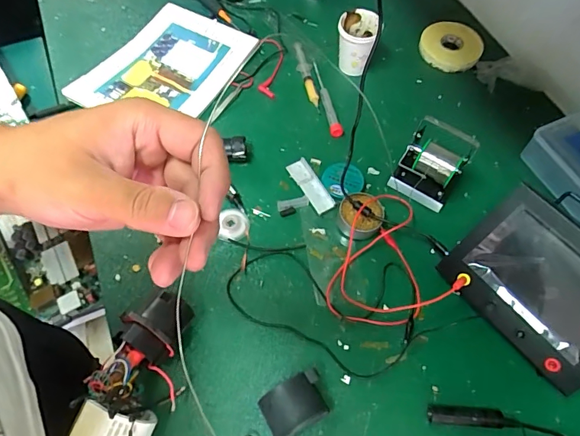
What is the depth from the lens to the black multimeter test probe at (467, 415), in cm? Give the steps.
Opposite edges: (426, 414), (520, 422)
Actual size across the view ≈ 10.9 cm
Size in pixels = √((520 - 426)² + (422 - 414)²) = 94 px
Focal length ≈ 430 px
Distance from the camera = focal length · actual size / size in pixels = 430 · 10.9 / 94 = 49.9 cm
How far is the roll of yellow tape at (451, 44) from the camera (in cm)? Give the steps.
Opposite edges: (418, 46), (484, 46)
Actual size across the view ≈ 12.4 cm
Size in pixels = 484 - 418 = 66 px
Distance from the camera = focal length · actual size / size in pixels = 430 · 12.4 / 66 = 80.8 cm
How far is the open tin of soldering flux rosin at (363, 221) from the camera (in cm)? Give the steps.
Opposite edges: (337, 215), (384, 215)
Actual size across the view ≈ 6.7 cm
Size in pixels = 384 - 337 = 47 px
Distance from the camera = focal length · actual size / size in pixels = 430 · 6.7 / 47 = 61.3 cm
